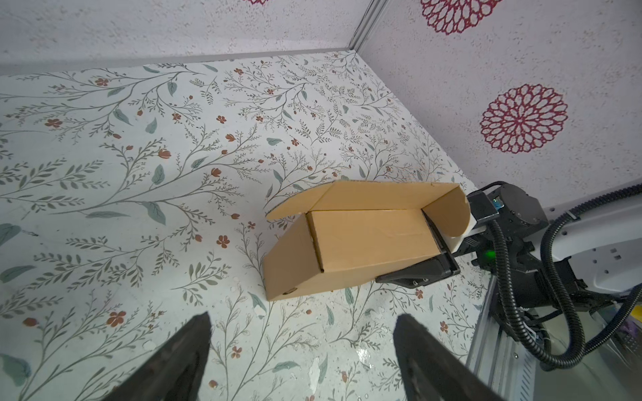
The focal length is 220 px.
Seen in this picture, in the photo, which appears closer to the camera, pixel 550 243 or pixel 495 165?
pixel 550 243

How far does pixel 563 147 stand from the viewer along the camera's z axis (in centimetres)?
57.7

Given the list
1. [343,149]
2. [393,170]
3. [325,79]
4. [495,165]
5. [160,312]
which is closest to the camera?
[160,312]

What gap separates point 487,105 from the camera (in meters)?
0.649

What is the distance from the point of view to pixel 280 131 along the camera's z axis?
42.9cm

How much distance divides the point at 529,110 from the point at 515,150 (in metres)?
0.102

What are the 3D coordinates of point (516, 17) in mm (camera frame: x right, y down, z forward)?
(515, -412, 546)

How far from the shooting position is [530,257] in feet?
0.982

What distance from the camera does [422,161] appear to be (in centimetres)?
58.7

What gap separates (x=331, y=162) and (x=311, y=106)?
0.476 ft

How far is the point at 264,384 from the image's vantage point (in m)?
0.248

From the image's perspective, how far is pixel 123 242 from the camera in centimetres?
25.4

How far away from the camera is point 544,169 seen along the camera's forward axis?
2.023 ft

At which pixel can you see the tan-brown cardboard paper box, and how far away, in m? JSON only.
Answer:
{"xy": [364, 242], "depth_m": 0.197}

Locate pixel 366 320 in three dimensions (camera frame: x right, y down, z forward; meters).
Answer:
(0.090, 0.168, 0.328)

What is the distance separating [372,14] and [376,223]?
2.597 feet

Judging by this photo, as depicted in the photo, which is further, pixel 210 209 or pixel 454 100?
pixel 454 100

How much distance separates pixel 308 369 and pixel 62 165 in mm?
369
